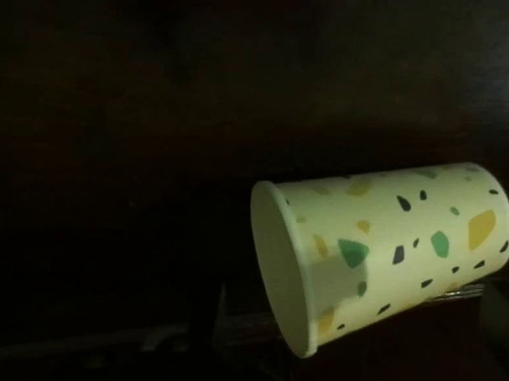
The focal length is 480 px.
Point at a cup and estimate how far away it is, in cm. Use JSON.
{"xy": [375, 239], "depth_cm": 19.5}
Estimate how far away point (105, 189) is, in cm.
23.0
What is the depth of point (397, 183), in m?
0.215
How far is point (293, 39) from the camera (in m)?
0.201
